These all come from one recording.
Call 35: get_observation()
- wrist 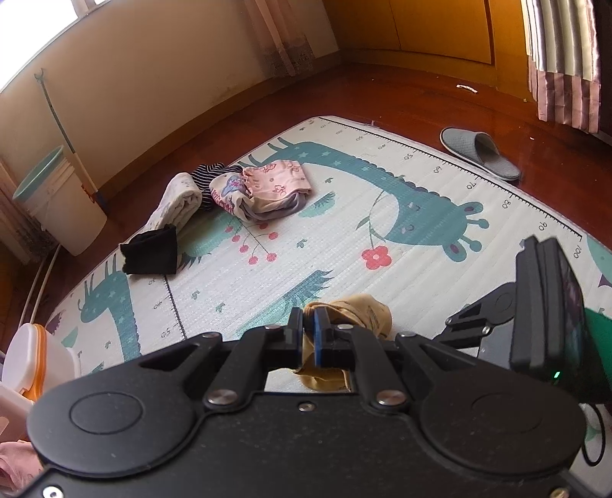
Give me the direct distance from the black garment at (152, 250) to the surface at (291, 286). 437 mm
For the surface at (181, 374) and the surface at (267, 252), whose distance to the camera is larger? the surface at (267, 252)
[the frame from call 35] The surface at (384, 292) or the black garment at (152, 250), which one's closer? the surface at (384, 292)
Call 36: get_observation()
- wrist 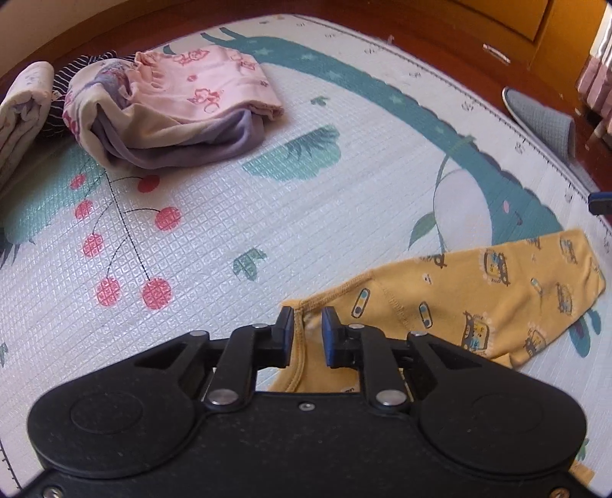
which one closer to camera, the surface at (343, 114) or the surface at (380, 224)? the surface at (380, 224)
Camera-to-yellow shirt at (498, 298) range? 191 mm
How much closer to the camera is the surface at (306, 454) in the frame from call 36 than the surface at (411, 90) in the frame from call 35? 993 mm
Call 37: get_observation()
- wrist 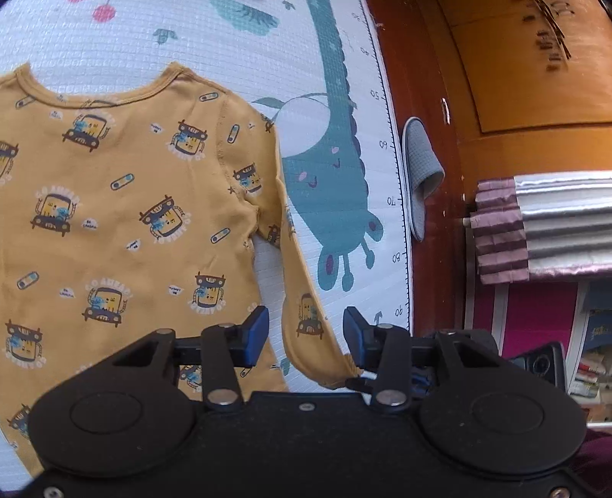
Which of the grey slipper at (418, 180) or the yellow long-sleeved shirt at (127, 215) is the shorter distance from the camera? the yellow long-sleeved shirt
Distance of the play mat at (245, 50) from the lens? 261 mm
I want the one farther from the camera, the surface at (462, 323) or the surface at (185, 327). the surface at (462, 323)
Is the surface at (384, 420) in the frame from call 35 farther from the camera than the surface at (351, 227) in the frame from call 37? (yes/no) no
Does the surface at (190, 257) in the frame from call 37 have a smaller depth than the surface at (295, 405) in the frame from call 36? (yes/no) no
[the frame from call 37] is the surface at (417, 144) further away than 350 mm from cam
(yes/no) yes
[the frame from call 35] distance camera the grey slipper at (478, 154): 618 mm
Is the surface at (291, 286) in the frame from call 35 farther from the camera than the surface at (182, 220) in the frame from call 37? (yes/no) yes
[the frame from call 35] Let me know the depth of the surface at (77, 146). 1066 mm
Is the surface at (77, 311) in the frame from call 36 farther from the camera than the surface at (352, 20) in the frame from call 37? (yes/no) no
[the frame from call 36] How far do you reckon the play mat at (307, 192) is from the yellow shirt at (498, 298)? 184 mm
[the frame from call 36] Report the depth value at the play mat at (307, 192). 235 mm
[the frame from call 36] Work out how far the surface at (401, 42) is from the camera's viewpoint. 478 mm
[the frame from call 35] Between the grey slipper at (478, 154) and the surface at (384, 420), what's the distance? 764 mm
